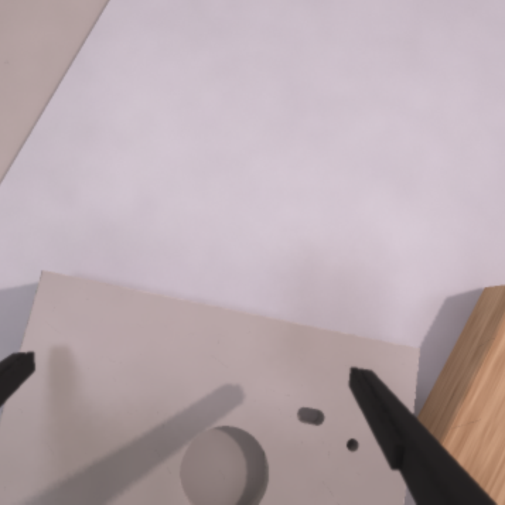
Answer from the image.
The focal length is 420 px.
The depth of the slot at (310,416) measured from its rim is 0.6 cm.
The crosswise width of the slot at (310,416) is 0.5 cm.
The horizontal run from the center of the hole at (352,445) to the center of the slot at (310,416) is 1.7 cm.
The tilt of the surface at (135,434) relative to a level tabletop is 0 degrees.
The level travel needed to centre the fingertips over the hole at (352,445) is 6.1 cm.
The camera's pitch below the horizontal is 75 degrees.
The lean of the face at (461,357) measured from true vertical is 0 degrees.
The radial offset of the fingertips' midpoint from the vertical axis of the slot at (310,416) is 4.5 cm.
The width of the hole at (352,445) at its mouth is 0.4 cm.
